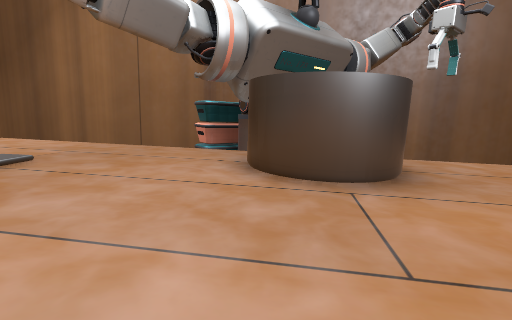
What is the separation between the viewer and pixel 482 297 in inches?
4.32

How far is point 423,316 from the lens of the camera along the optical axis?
0.321ft

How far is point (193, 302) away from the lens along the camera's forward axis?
101 mm

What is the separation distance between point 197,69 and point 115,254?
5.941ft

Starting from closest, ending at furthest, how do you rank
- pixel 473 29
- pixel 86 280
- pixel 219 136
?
pixel 86 280 → pixel 219 136 → pixel 473 29

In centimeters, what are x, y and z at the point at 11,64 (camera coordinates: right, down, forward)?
(-184.1, -71.9, 199.9)

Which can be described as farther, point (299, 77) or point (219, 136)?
point (219, 136)

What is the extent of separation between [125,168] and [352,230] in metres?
0.283

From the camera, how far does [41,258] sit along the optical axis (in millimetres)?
127

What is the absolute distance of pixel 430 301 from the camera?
0.106m

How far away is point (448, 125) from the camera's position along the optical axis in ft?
5.275

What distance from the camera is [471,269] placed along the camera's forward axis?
5.14 inches

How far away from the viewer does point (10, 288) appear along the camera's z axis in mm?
105

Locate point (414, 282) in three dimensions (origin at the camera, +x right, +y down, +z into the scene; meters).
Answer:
(0.071, 0.055, 0.118)

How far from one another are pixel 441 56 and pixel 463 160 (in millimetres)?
640

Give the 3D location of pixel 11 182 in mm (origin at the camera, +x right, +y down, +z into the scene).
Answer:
(-235, 22, 255)

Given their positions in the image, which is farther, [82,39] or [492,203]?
[82,39]

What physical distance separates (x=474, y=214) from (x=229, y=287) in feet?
0.686

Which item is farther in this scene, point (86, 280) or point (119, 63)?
point (119, 63)

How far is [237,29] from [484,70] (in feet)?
5.430

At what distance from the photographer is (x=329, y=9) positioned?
160.9 cm

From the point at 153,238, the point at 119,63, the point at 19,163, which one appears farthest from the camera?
the point at 119,63

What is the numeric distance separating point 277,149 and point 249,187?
0.073 meters
